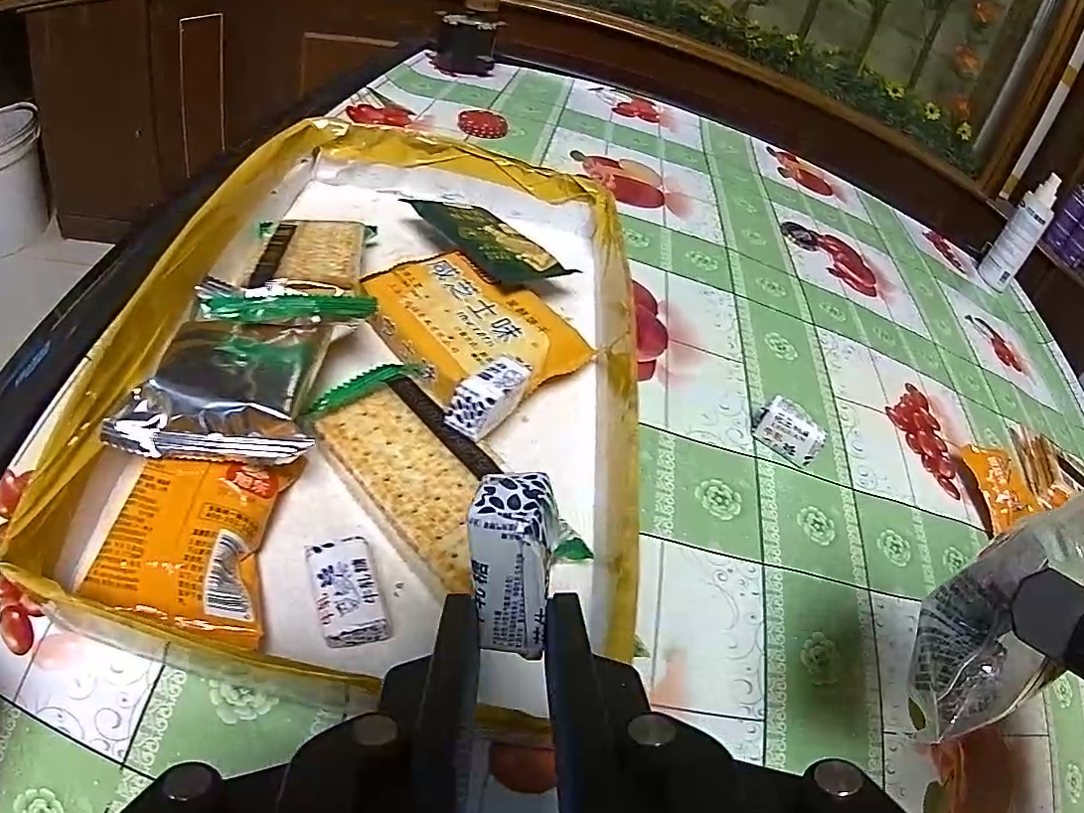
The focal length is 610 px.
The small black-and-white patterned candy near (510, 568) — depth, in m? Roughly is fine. 0.11 m from the camera.
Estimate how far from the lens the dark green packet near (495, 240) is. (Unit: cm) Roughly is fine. That's 29 cm.
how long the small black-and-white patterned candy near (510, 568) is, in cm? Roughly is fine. Approximately 4 cm.
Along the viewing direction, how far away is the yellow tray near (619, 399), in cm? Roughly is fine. Maybe 23 cm.
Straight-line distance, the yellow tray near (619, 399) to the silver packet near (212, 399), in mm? Estimated: 149 mm.
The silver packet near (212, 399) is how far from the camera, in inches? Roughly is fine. Around 7 in.
